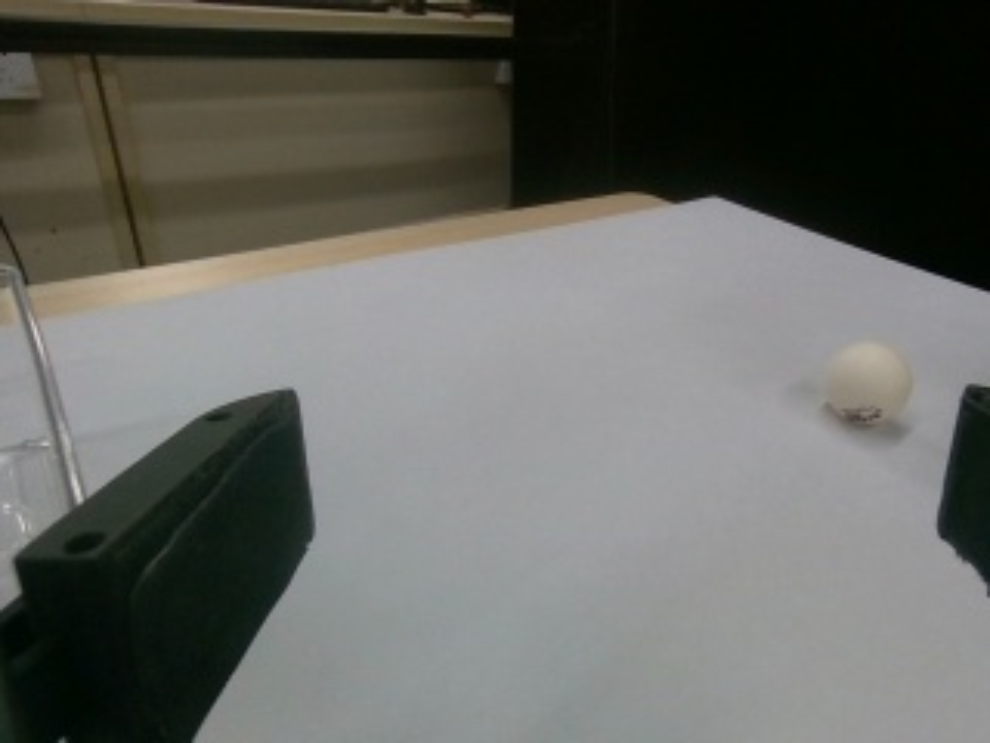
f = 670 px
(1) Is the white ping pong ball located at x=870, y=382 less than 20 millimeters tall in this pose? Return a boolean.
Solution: False
